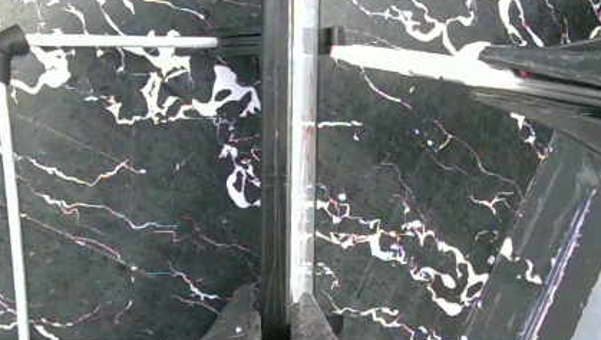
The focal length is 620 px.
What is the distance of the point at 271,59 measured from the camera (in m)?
0.107

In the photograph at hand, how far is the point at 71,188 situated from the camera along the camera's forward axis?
280 mm

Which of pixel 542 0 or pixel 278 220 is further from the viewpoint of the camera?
pixel 542 0

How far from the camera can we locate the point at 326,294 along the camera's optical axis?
36.2 cm

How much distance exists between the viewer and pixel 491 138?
0.423 m

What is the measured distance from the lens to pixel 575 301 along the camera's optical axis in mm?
497

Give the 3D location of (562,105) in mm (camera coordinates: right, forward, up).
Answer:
(100, 243, 24)

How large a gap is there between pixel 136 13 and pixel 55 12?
0.119 ft

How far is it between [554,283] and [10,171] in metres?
0.397

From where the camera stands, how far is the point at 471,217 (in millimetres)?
421

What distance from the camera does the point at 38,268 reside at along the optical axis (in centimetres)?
27.4

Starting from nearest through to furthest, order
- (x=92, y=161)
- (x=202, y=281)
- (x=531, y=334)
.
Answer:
1. (x=92, y=161)
2. (x=202, y=281)
3. (x=531, y=334)

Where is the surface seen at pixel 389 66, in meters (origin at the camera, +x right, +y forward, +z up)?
(0.036, 0.261, 0.042)

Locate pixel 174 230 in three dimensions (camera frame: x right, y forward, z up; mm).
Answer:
(-63, 308, -30)

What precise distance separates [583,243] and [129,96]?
37.7 centimetres

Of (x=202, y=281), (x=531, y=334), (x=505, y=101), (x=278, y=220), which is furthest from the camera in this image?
(x=531, y=334)

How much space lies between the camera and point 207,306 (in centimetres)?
32.2

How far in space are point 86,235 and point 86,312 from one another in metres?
0.037

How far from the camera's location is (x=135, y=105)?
29.3 centimetres

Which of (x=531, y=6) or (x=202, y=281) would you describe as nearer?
(x=202, y=281)

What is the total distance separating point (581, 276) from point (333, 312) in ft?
0.802

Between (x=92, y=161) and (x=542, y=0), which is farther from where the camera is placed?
(x=542, y=0)

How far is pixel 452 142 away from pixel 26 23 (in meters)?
0.259
